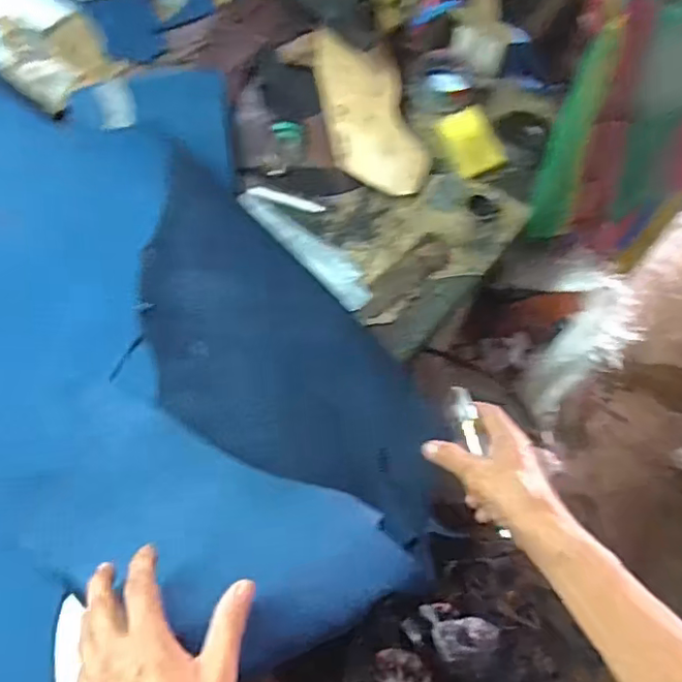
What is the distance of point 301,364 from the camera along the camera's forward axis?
1.887 feet

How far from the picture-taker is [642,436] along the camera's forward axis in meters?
1.457

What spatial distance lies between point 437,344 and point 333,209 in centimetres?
32.4

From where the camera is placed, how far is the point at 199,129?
0.751 meters

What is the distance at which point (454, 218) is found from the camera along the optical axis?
726 millimetres

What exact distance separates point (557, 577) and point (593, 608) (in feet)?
0.103

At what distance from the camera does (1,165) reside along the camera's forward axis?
2.109ft

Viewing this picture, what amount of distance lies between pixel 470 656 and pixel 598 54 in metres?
1.106

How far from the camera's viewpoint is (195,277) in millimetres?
569

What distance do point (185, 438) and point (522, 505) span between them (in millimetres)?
300

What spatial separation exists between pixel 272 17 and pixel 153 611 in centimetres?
74.0

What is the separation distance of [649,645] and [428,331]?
1.160 feet

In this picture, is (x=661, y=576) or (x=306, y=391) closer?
(x=306, y=391)

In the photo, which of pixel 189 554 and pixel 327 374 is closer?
pixel 189 554

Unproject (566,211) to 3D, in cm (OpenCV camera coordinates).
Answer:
(26.6, -15.3, 71.0)

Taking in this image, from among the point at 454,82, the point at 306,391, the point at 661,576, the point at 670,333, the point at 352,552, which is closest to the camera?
the point at 352,552

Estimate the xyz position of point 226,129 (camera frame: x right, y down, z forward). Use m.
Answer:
(-0.144, -0.266, 0.760)

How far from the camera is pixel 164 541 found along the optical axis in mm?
511

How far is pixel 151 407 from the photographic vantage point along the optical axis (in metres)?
0.570

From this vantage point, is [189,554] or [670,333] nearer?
[189,554]

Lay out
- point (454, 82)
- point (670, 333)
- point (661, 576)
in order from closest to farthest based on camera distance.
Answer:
point (454, 82)
point (661, 576)
point (670, 333)

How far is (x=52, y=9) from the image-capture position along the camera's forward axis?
34.70 inches

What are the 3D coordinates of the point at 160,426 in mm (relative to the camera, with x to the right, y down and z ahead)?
(-168, 79, 562)
